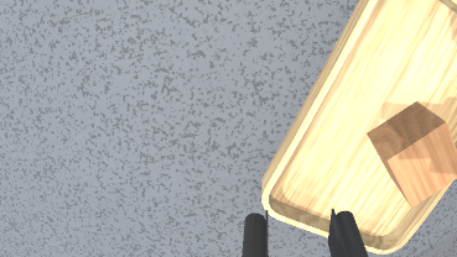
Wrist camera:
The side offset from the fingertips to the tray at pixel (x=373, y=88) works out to seven centimetres right.
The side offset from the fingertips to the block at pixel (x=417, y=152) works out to nine centimetres right.
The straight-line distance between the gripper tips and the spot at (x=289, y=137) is fourteen centimetres.
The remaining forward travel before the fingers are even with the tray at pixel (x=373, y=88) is fifteen centimetres.
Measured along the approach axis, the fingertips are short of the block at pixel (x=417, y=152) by ten centimetres.
